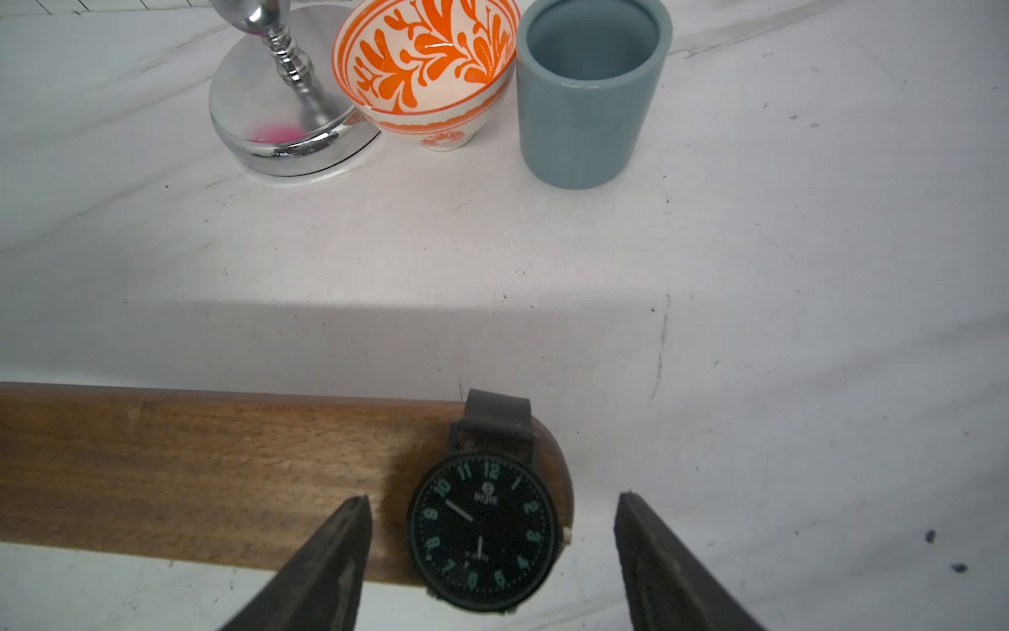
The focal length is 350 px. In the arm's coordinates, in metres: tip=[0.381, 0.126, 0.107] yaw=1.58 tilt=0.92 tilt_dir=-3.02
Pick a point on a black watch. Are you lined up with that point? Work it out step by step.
Black watch: pixel (484, 527)
Where the gripper would land if lowered vertically: (492, 517)
Gap right in the picture: about -0.002 m
Gap up in the picture: about -0.002 m
Picture right, in the arm's axes = (cos(yaw), sin(yaw)) = (cos(1.58), sin(1.58)) = (-0.009, 1.000)
Picture up, in the arm's axes = (-sin(yaw), cos(yaw)) = (-1.000, -0.009)
Move = gap right * picture right + gap up * picture up = -0.002 * (-0.009, 1.000) + (-0.002) * (-1.000, -0.009) = (0.002, -0.002) m
New position = tip + move = (0.381, 0.126) + (0.002, -0.002) = (0.383, 0.124) m
Distance to move = sqrt(0.002^2 + (-0.002)^2) = 0.003 m
Lined up (within 0.02 m)? 0.003 < 0.02, so yes
